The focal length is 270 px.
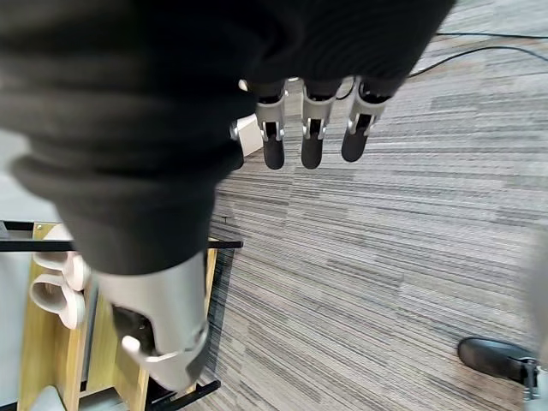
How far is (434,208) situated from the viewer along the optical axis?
58.8 cm

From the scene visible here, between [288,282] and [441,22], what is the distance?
0.78 metres

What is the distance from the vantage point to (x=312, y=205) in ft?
2.54

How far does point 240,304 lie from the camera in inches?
36.21

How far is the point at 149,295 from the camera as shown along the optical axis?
0.210ft

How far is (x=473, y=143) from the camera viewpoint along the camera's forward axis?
55.6 centimetres

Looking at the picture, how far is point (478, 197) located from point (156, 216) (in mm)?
672

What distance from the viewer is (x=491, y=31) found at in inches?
21.54

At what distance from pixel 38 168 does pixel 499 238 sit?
687mm

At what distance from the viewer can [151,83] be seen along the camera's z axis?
4.3cm

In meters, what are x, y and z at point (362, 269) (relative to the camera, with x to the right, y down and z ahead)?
(0.253, 0.129, 0.670)

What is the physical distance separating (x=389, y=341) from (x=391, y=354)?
29 mm

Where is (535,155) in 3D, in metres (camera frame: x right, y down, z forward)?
(0.511, -0.115, 0.496)

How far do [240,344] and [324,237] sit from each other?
47.2 centimetres

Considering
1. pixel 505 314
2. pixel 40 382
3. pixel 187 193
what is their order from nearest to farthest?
pixel 187 193 → pixel 505 314 → pixel 40 382

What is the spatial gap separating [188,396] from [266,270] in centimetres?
50.0

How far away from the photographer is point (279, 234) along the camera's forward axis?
0.84 meters

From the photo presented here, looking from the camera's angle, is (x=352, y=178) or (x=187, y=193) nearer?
(x=187, y=193)

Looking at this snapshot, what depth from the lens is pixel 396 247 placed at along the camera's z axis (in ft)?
2.06

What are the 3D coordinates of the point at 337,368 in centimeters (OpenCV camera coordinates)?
(19.6, 38.5, 68.7)

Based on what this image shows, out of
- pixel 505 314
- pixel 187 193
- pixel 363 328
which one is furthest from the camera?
pixel 363 328

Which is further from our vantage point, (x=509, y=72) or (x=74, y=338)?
(x=74, y=338)
